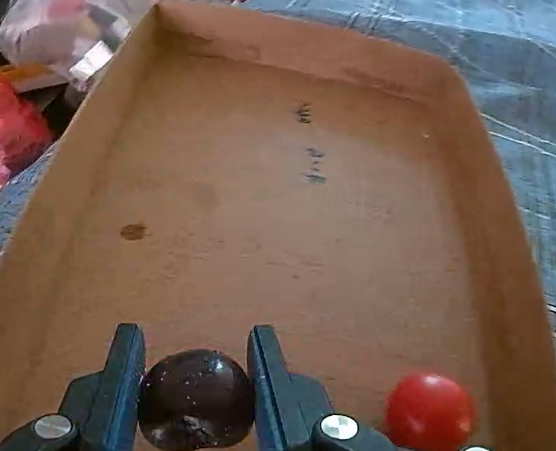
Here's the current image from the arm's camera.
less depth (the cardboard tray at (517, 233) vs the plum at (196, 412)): the plum
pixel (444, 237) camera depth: 23 centimetres
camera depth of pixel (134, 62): 24 centimetres
